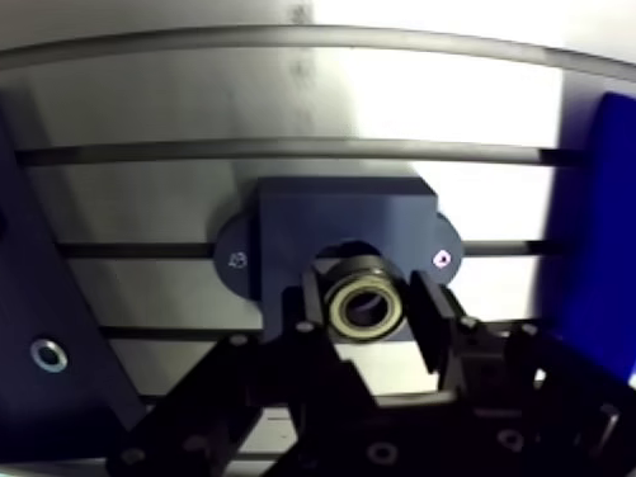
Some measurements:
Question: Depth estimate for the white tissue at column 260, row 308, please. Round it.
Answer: white tissue not visible

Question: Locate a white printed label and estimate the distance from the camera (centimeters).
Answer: white printed label not found

